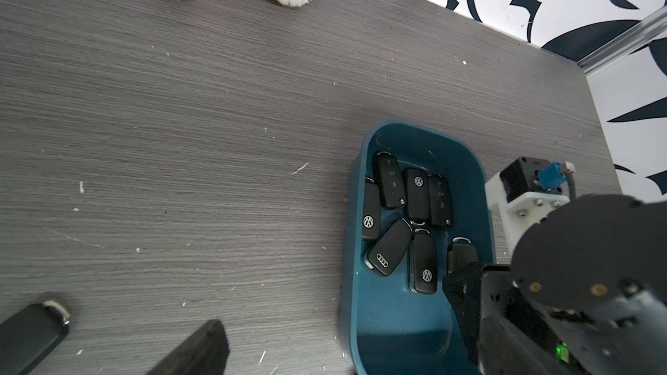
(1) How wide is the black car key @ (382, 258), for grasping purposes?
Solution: 3.3 centimetres.
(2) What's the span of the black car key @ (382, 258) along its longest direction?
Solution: 6.7 centimetres.
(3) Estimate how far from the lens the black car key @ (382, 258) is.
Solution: 29.1 centimetres.
